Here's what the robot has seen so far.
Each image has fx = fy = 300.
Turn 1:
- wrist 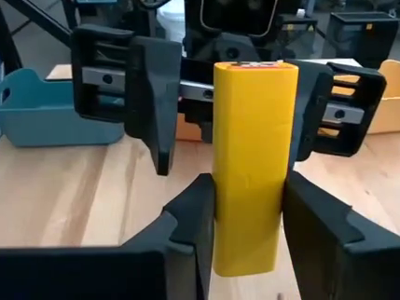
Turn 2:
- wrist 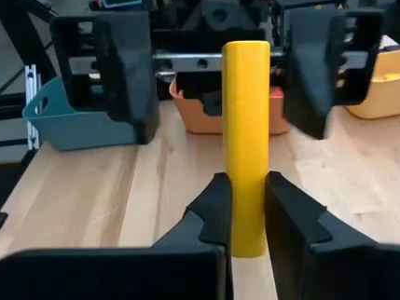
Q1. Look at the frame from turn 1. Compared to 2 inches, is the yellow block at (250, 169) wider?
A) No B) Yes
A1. A)

